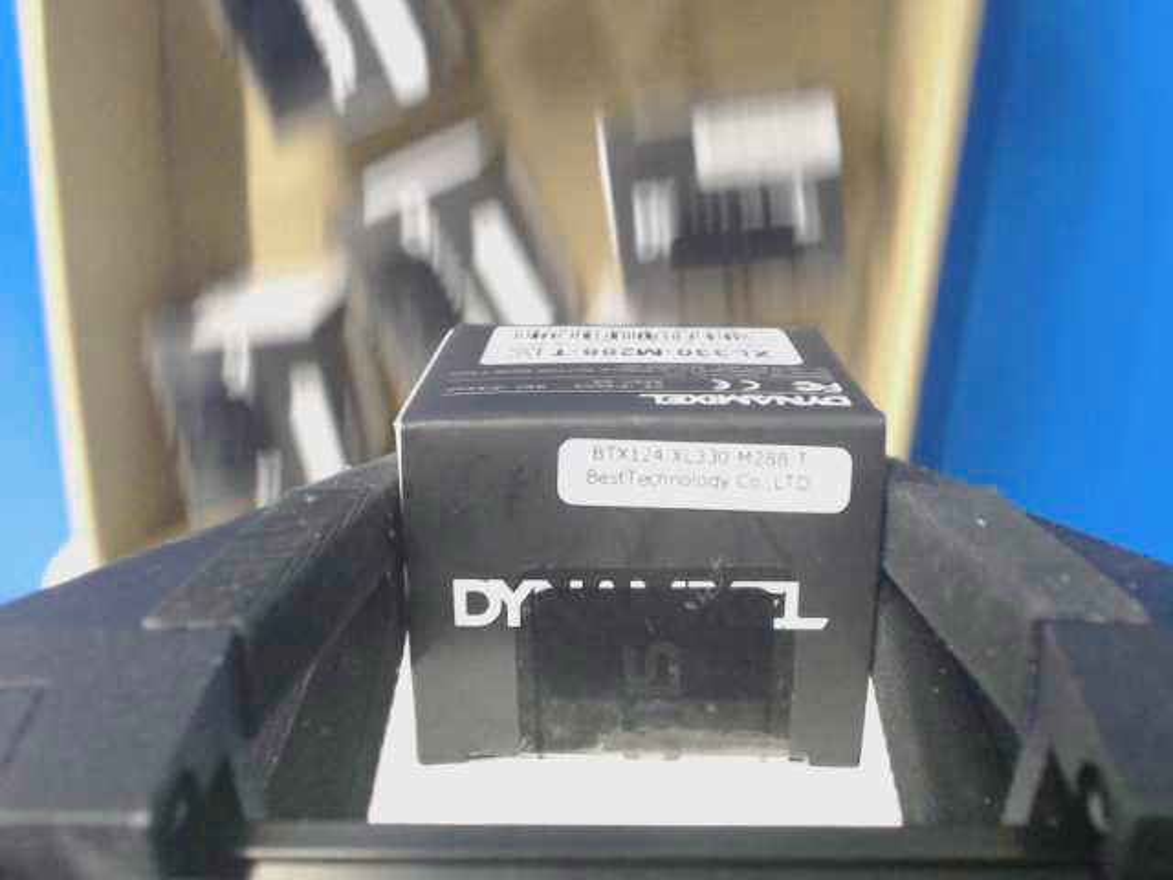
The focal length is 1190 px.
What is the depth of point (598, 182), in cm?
35.3
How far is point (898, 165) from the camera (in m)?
0.308
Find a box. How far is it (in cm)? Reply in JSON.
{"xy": [642, 505], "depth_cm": 13.0}
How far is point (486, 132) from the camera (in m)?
0.351
